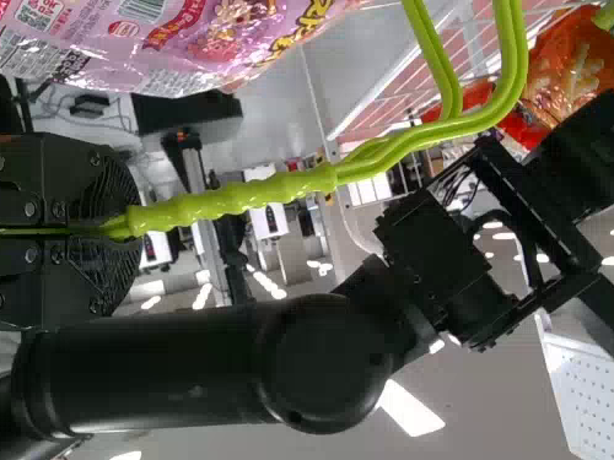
Measured from the camera, the closer of the point at (445,277) and the point at (198,119) is the point at (445,277).
The point at (327,125) lies at roughly 25.6 in from the camera.
The extra depth of the point at (571,383) over the point at (593,285) is 15.9 in.
In this image, the depth of the point at (518,168) is roughly 11.0 in.
The camera is separated from the point at (597,173) by 10.1 in.
